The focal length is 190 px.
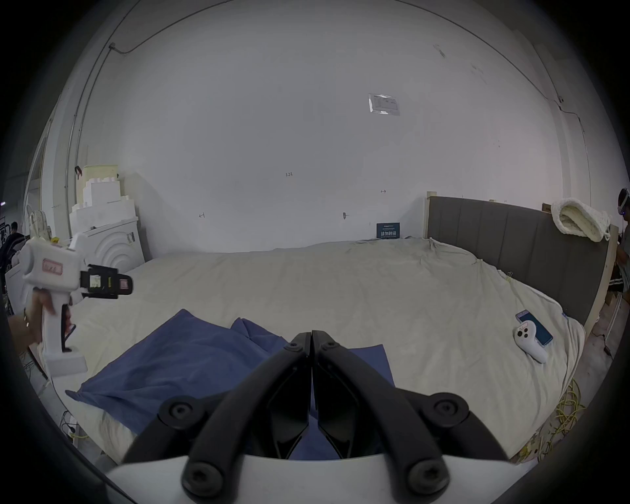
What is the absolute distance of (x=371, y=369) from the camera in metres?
0.066

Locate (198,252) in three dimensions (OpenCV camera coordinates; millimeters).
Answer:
(-844, -3, 1184)

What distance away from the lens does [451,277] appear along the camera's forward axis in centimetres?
57.4

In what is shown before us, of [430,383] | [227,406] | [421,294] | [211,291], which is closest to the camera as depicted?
[227,406]

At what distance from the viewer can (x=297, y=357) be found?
0.077m

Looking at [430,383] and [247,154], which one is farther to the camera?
[247,154]

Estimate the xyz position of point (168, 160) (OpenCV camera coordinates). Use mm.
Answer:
(-1100, -690, 996)

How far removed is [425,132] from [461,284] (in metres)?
1.129

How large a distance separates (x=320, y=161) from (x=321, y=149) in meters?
0.085

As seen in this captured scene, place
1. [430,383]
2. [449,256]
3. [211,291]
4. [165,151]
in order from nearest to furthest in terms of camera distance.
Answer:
[430,383]
[211,291]
[449,256]
[165,151]

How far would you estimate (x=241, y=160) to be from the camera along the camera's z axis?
3.443ft

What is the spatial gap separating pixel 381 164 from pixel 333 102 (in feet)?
1.721

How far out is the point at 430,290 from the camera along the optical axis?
0.528 m

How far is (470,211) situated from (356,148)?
76.9cm

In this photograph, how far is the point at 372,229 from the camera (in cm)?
121.2

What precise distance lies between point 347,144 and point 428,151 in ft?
1.996

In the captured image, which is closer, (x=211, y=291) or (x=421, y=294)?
(x=421, y=294)

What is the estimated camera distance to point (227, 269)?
83.0 centimetres

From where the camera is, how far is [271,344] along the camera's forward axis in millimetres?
377

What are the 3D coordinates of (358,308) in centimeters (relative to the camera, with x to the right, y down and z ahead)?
(11.9, 15.7, 49.5)

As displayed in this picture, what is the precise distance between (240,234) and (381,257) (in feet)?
2.940

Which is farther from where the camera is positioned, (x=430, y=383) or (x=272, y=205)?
(x=272, y=205)

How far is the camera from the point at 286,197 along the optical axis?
1.134 m
